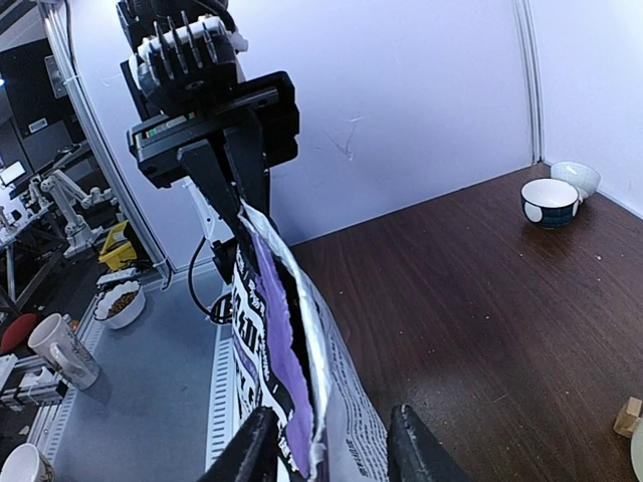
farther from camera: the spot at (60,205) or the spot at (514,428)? the spot at (60,205)
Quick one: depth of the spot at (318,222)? about 0.774 metres
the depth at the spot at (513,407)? about 0.314 metres
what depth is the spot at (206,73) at about 0.107 metres
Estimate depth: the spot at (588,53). about 0.486 metres
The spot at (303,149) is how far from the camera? about 0.698 metres
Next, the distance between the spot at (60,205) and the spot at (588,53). about 1.660 metres
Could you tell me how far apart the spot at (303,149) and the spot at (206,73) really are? about 0.605 metres
